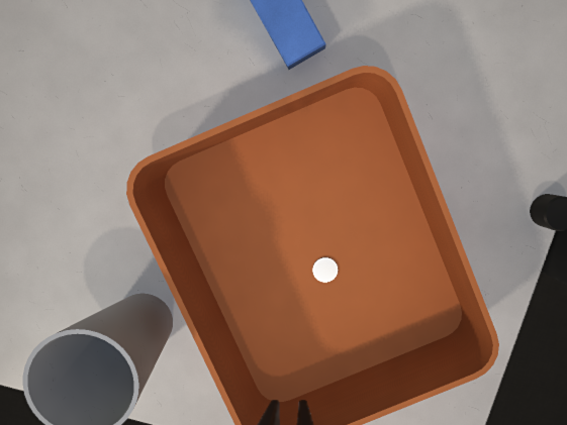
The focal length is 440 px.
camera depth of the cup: 0.339 meters.
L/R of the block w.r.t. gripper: Left.
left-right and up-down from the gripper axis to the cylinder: Right 0.197 meters, then up 0.039 meters.
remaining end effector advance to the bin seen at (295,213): 0.242 meters.
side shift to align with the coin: Right 0.013 meters.
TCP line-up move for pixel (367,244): Right 0.050 meters, then up 0.009 meters.
